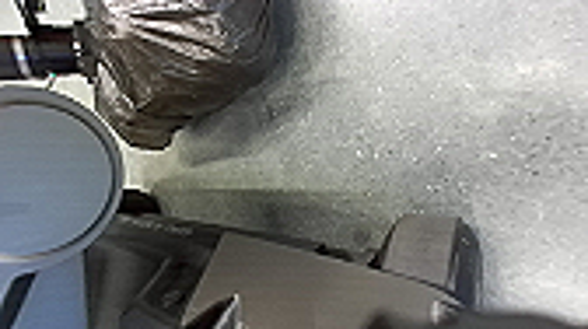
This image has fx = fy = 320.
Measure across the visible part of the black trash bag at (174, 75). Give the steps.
True size ~ 20.9 cm
Endpoints: (96, 75), (264, 75)
Size in the image = 264 - 96 = 168 px
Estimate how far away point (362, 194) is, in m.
0.396
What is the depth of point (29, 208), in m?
0.248
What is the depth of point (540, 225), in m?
0.299
